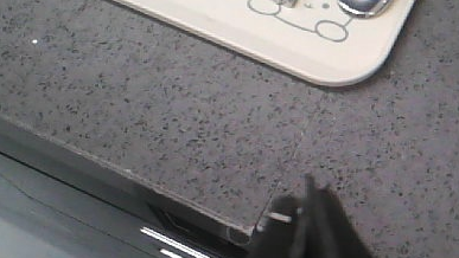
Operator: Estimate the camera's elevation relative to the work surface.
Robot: ~0.294 metres
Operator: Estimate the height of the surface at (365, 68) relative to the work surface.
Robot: ~0.000 metres
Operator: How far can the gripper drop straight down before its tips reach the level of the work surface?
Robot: ~0.177 metres
